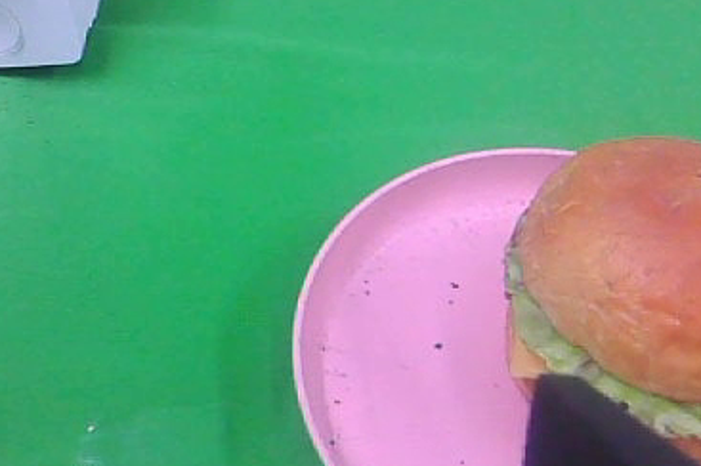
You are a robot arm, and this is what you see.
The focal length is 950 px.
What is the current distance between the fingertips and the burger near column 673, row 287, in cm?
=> 23.4 cm
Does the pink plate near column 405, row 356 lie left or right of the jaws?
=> right
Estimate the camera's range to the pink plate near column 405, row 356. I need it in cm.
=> 40.3 cm
